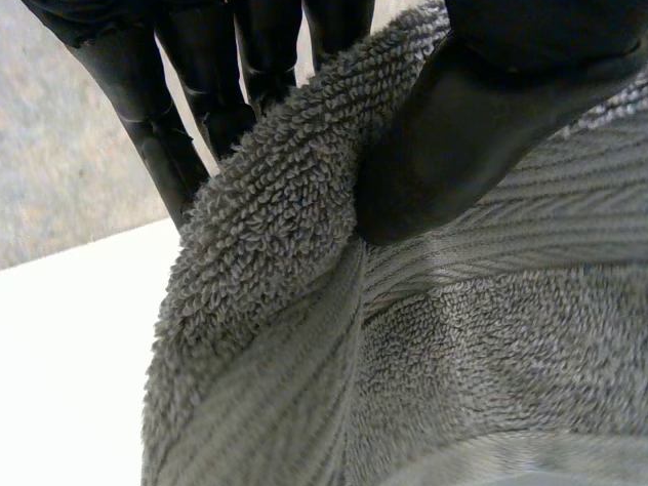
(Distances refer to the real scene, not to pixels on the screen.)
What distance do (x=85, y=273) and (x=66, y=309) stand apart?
78 mm

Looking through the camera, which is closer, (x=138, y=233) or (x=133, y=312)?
(x=133, y=312)

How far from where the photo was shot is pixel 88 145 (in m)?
0.562

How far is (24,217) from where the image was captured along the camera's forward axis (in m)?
0.552

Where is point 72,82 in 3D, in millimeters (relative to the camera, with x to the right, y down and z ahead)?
(-336, -214, 535)

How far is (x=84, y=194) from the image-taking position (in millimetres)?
576

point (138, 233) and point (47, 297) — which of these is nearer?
point (47, 297)

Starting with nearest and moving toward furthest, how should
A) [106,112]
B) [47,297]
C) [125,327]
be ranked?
[125,327] < [47,297] < [106,112]

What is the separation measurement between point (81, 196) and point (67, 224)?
4.5 cm

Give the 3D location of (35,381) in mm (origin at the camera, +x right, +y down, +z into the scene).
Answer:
(-259, 125, 357)

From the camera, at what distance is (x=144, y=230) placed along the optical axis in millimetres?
605

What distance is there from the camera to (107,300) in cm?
44.6

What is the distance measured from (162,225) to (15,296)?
204 millimetres

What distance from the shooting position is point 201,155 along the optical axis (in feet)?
2.085

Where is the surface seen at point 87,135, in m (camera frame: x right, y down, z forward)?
(-0.329, -0.149, 0.559)

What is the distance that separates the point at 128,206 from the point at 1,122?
0.180m

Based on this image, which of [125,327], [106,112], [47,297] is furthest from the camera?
[106,112]

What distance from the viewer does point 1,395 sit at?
0.348 meters

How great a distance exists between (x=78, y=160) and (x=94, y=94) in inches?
3.67

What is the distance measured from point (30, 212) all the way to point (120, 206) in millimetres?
113

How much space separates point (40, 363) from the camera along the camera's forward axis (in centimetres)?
37.6

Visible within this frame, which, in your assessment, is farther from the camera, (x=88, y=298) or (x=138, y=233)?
(x=138, y=233)

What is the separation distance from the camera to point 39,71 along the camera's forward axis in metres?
0.517
